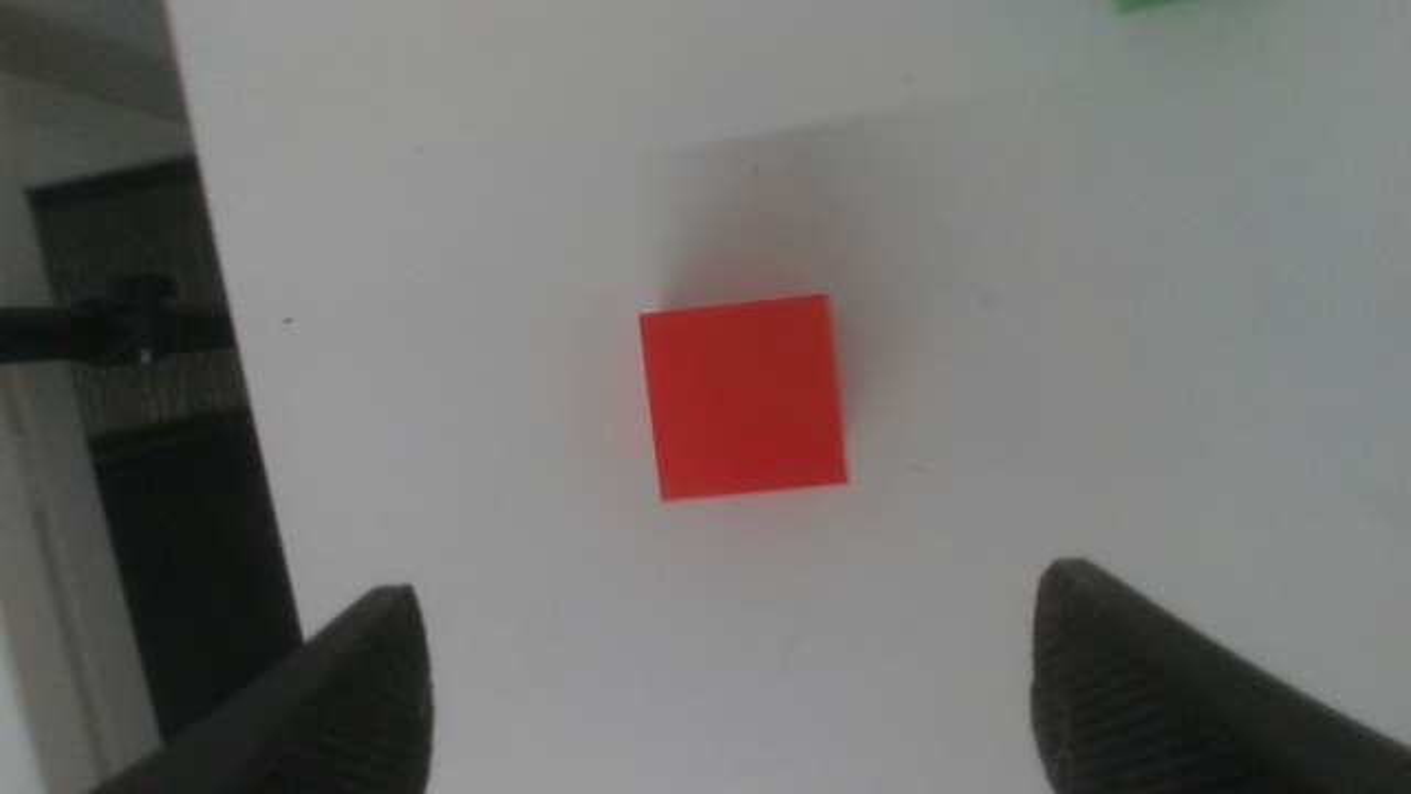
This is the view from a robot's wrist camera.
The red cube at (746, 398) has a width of 5 cm.
